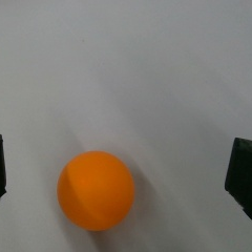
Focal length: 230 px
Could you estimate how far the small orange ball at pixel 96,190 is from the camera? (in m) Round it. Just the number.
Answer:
0.11
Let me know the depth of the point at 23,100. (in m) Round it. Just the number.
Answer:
0.16
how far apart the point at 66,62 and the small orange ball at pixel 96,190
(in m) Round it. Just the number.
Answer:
0.11
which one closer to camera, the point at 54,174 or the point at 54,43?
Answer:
point at 54,174
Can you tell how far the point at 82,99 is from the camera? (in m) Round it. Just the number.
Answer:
0.17
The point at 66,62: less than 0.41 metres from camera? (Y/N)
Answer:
Y
